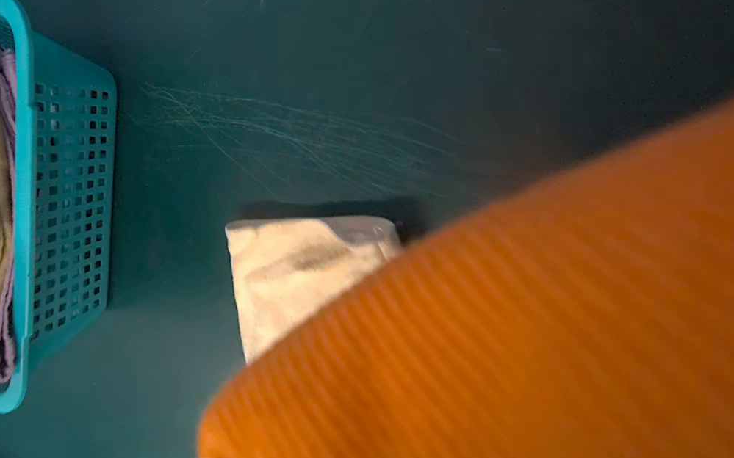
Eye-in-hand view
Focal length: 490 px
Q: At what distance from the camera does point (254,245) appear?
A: Point (254,245) sits about 31.8 cm away.
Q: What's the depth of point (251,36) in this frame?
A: Close to 32.1 cm.
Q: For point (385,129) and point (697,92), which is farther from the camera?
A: Point (385,129) lies farther out.
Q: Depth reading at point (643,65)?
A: Estimated at 25.9 cm.
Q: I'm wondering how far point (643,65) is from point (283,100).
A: 18.4 cm
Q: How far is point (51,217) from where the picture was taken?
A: 29.6 cm or so.
